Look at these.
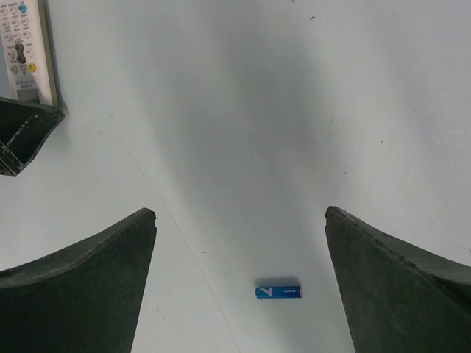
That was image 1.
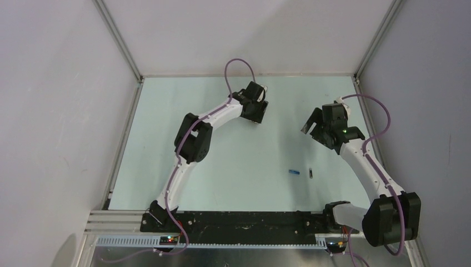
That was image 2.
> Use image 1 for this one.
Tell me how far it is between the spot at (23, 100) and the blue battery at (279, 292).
317 millimetres.
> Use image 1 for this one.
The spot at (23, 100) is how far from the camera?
323 millimetres.
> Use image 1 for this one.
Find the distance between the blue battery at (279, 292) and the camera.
288 millimetres.
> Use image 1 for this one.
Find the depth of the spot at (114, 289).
101 millimetres.
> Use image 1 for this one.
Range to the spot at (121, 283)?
108 millimetres.
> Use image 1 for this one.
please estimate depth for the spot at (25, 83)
318 millimetres.
